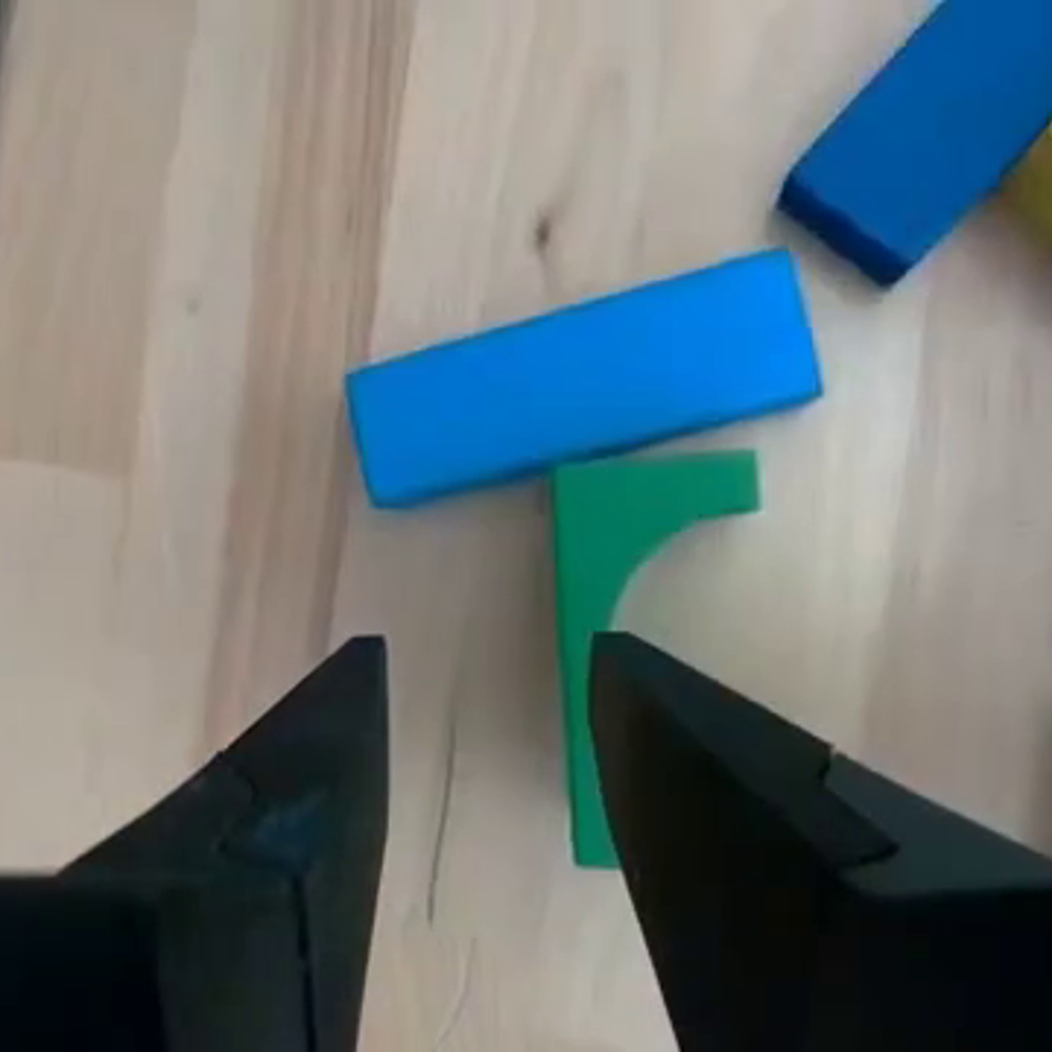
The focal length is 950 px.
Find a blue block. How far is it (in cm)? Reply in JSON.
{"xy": [667, 360], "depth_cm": 15.0}
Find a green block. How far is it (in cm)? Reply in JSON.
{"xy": [629, 501], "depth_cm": 14.2}
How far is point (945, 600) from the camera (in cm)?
15.3
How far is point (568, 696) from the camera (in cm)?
14.2
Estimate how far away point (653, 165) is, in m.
0.165
